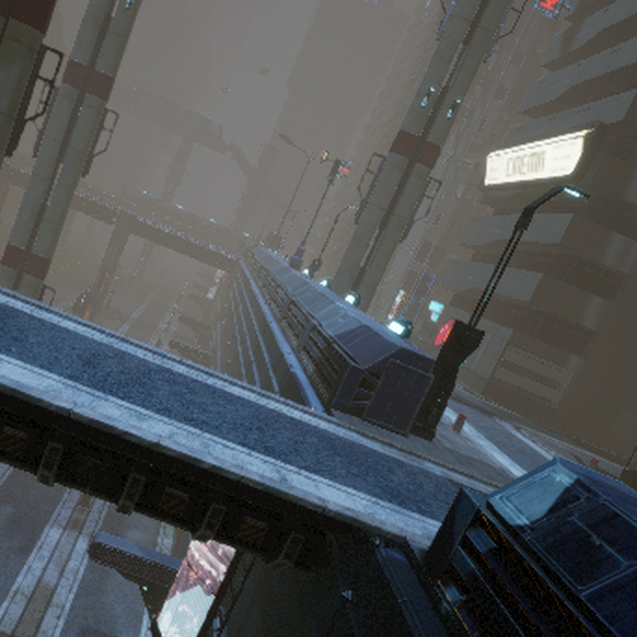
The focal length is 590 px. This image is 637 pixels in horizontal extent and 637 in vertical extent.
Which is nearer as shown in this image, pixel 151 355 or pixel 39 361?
pixel 39 361

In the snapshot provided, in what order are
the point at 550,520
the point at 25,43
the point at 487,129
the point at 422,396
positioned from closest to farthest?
the point at 550,520, the point at 422,396, the point at 25,43, the point at 487,129

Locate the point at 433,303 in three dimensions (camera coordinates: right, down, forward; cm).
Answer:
(722, -88, 4104)

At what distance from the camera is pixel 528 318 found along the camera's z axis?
32.9 m

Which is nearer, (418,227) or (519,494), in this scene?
(519,494)

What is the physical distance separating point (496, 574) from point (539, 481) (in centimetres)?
118

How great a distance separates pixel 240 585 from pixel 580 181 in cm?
2581

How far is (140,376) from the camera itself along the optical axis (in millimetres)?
10226

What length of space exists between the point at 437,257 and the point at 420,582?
5214cm

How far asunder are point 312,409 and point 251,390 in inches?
88.7

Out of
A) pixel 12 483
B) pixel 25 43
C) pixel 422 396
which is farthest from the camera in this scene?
pixel 12 483

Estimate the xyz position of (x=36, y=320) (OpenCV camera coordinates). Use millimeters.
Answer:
(-5408, 43, 10631)

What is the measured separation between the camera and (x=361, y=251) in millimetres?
29909

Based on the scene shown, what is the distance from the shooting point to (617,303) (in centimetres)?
3150

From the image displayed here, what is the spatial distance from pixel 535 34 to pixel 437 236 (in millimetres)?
18836

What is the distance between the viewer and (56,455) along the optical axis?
8.42 metres

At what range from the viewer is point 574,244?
30647 mm

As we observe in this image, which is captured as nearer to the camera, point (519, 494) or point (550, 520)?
point (550, 520)

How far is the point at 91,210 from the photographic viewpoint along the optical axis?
59.4 m

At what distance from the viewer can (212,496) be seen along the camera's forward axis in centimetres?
914

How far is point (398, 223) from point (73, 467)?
929 inches

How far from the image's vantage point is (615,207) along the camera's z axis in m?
31.2

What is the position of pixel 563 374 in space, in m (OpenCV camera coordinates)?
(11.78, 2.85, 31.76)
